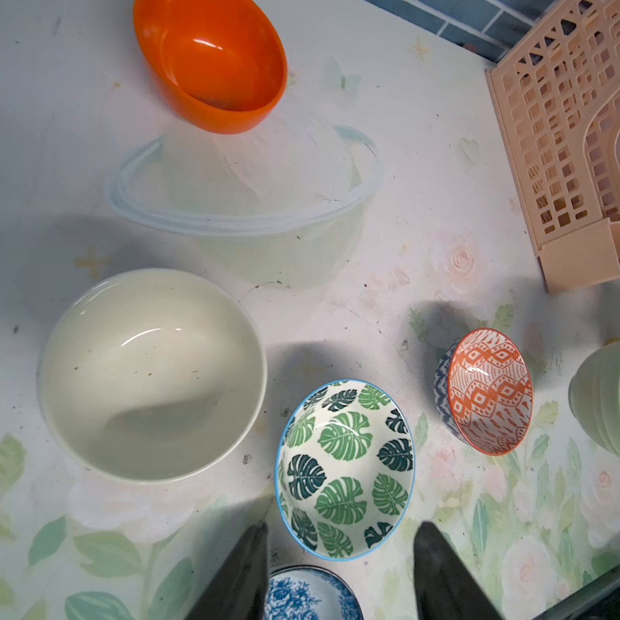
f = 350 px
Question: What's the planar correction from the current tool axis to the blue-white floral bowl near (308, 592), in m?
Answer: left by 0.03 meters; down by 0.21 meters

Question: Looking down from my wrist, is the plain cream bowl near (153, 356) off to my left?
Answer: yes

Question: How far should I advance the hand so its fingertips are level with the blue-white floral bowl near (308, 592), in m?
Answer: 0.09 meters

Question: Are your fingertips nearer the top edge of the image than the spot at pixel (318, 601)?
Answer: yes

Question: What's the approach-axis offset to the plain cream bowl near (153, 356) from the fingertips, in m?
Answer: 0.15 meters

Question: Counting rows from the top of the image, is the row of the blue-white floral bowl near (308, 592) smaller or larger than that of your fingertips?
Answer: larger

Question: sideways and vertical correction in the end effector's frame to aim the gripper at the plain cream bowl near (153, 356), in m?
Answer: left by 0.13 meters; down by 0.04 meters

